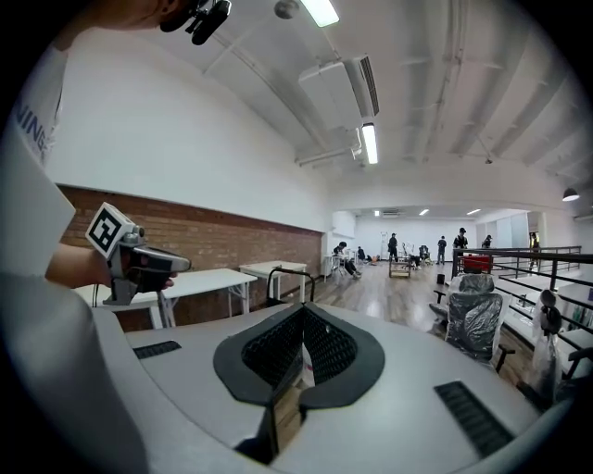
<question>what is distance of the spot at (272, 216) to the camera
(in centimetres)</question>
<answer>That's 213.8 centimetres.</answer>
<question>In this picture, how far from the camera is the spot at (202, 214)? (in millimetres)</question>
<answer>I'd say 1320 millimetres.</answer>
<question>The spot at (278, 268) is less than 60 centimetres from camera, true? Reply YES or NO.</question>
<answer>NO</answer>
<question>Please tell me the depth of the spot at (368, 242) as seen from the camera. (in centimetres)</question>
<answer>The spot at (368, 242) sits about 601.4 centimetres away.</answer>
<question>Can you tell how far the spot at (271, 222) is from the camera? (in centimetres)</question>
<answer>231.5 centimetres from the camera.</answer>
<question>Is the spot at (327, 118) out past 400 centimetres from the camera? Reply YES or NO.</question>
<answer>NO</answer>
